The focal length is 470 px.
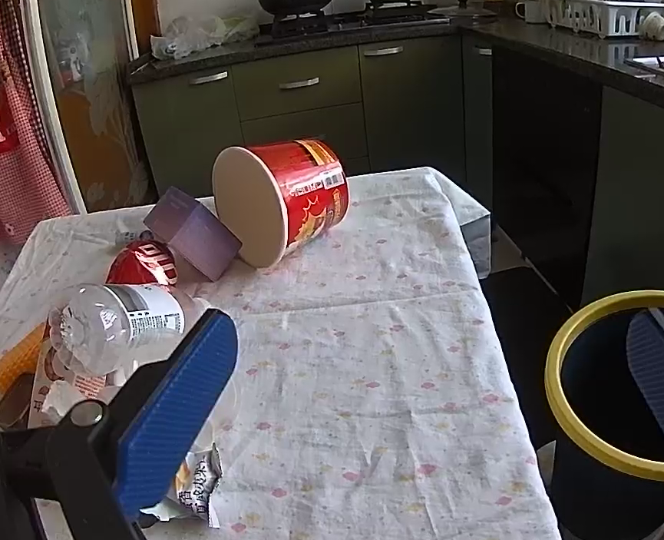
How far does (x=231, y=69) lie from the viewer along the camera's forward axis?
156.7 centimetres

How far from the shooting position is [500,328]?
4.357 ft

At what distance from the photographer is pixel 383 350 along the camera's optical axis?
1.274 feet

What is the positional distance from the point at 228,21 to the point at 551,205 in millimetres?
1506

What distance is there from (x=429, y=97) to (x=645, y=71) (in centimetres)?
102.9

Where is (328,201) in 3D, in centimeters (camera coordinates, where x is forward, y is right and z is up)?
(49.8, -0.4, 7.2)

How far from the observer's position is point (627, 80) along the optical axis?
72.8cm

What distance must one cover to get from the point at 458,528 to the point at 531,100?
1.20 metres

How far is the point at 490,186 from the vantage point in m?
1.65

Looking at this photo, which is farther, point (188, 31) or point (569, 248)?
point (188, 31)

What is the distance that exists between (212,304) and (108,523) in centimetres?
42.8

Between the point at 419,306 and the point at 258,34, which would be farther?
the point at 258,34

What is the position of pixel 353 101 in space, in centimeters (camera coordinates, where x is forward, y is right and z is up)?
(166.1, 6.8, 61.7)

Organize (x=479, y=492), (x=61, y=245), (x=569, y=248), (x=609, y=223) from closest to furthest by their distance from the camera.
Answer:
1. (x=479, y=492)
2. (x=61, y=245)
3. (x=609, y=223)
4. (x=569, y=248)

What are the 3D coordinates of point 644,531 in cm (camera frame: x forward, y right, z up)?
(39.5, 32.6, -32.6)

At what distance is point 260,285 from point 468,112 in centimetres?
146.4

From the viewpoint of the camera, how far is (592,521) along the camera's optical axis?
0.41 metres

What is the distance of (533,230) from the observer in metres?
1.37

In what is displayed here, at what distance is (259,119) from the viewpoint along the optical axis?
5.493 feet

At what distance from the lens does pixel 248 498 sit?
0.956 feet

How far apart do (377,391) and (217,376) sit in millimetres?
257

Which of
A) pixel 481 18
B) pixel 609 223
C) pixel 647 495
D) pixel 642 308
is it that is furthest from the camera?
pixel 481 18

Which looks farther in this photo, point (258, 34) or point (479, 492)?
point (258, 34)
